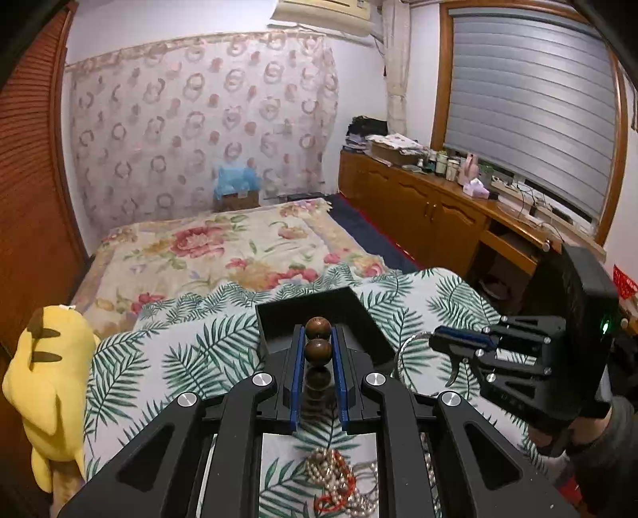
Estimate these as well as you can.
estimated depth of pixel column 336, row 212: 1.38 meters.
depth at pixel column 145, row 192: 1.53 meters.
pixel column 260, row 224 → pixel column 343, row 448 length: 1.14 meters.
estimated 3D distance, pixel column 145, row 192 to pixel column 336, row 212: 1.53 meters.
pixel column 343, row 448 distance from lens: 0.20 meters.
lens-to-pixel column 397, row 241 distance: 1.76 meters.
pixel column 260, row 224 z-depth: 1.22 meters.
spatial distance pixel column 238, row 355 to pixel column 321, row 93: 2.16 meters.
